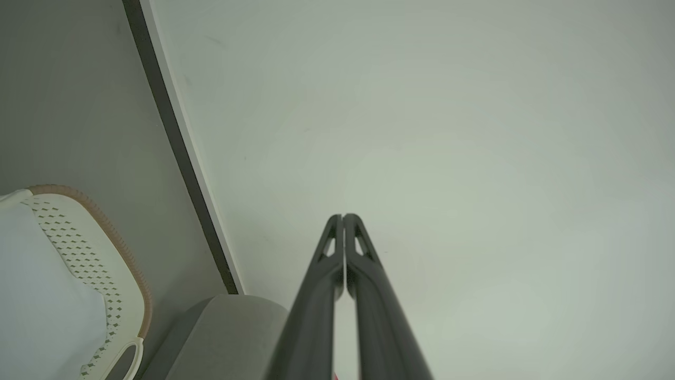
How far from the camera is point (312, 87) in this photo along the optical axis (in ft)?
1.99

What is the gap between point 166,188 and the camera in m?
0.68

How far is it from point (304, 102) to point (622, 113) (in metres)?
0.78

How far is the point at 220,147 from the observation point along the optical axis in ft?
2.27

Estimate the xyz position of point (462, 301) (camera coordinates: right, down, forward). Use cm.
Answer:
(45.9, 37.0, 94.1)

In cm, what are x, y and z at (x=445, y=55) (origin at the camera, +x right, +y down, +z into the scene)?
(23.6, -32.1, 56.0)

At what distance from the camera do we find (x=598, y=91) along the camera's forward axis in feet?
1.88

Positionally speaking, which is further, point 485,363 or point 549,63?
point 485,363

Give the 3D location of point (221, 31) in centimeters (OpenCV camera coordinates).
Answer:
(-25.8, -37.4, 55.6)

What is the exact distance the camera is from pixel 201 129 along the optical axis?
0.67 meters

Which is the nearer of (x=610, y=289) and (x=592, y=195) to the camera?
(x=592, y=195)

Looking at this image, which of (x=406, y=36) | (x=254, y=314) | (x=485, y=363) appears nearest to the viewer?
(x=406, y=36)

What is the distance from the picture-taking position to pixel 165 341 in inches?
24.92

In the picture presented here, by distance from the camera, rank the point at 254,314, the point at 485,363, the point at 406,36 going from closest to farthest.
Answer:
the point at 406,36 < the point at 254,314 < the point at 485,363

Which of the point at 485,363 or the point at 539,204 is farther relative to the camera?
the point at 485,363

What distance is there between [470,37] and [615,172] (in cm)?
55.9

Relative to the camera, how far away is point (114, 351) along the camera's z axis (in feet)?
1.30

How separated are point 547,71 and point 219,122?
79.1 cm

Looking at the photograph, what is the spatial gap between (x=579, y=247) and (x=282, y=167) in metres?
0.96

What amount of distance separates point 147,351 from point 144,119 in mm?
555

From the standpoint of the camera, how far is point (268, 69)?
1.937 feet

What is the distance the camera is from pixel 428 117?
628 millimetres

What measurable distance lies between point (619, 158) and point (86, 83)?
4.056ft
